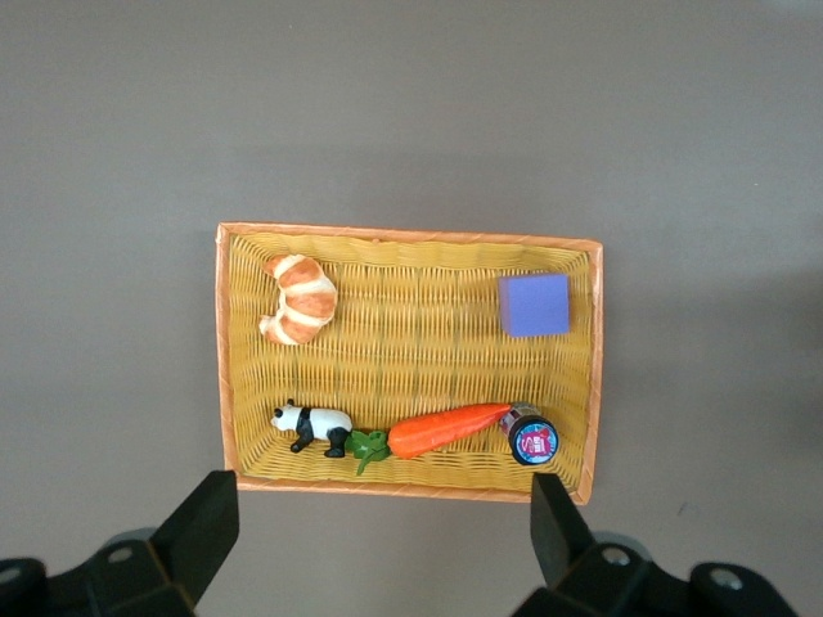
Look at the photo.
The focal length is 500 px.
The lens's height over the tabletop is 57.2 cm.
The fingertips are 41.5 cm off the tabletop.
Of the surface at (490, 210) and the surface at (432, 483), the surface at (490, 210) is lower.
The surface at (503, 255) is 3.8 cm above the tabletop.
